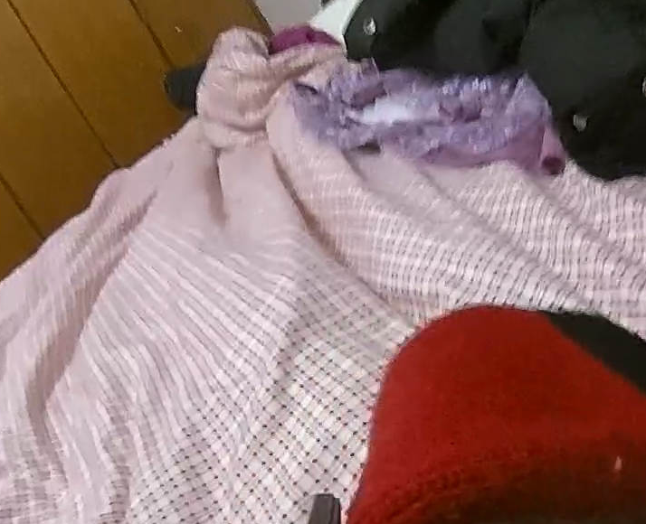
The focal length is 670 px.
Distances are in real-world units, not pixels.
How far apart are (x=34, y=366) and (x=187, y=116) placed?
2.199 meters

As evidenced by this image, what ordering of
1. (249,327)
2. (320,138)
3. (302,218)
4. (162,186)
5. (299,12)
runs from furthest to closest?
(299,12) → (162,186) → (320,138) → (302,218) → (249,327)

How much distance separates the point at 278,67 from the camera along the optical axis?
0.829 meters

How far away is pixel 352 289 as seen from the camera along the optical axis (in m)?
0.347

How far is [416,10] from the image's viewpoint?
495 millimetres

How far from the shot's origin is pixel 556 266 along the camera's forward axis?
0.292m

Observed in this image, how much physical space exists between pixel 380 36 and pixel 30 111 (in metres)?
2.290

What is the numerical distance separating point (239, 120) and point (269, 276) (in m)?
0.572

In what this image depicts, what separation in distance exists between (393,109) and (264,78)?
0.371 meters

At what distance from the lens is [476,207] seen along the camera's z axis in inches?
14.52

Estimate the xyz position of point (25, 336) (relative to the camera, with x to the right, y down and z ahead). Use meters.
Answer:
(-0.333, 0.075, 0.706)

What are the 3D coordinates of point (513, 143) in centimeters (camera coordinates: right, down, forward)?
(11.6, -7.6, 40.6)

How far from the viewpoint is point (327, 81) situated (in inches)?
25.65

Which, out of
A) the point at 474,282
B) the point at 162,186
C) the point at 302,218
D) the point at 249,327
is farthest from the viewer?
the point at 162,186

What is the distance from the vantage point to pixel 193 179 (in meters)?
0.862

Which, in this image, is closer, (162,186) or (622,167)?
(622,167)

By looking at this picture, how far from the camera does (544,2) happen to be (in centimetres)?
39.1

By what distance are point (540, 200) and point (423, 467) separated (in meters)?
0.263

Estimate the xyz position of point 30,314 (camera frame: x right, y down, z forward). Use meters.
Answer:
(-0.371, 0.057, 0.803)

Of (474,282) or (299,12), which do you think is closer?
(474,282)

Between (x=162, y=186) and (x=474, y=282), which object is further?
(x=162, y=186)

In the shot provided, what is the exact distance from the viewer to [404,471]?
0.344 feet

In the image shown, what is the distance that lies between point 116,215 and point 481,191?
0.798m
